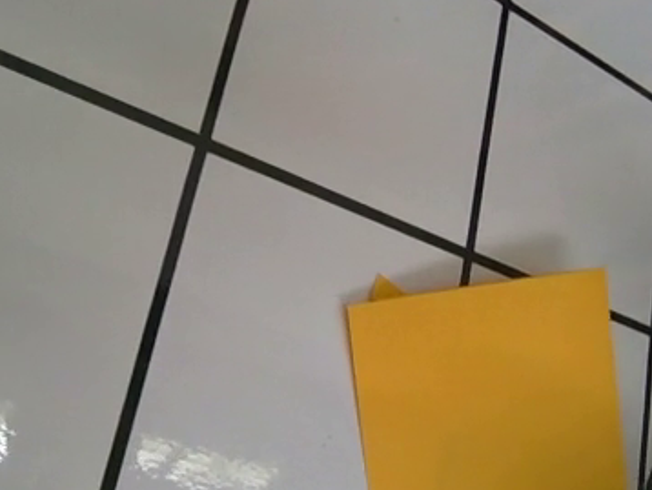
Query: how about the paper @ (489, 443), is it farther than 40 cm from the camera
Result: nope
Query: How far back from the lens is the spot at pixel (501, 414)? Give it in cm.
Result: 23.3 cm or so.
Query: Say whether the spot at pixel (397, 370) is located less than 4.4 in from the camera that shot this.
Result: nope
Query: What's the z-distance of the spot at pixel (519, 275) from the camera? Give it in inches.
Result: The spot at pixel (519, 275) sits about 10.1 in away.
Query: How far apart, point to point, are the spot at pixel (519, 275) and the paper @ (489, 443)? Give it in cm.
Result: Roughly 6.0 cm.
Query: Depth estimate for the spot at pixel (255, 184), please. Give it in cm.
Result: About 20.4 cm from the camera.
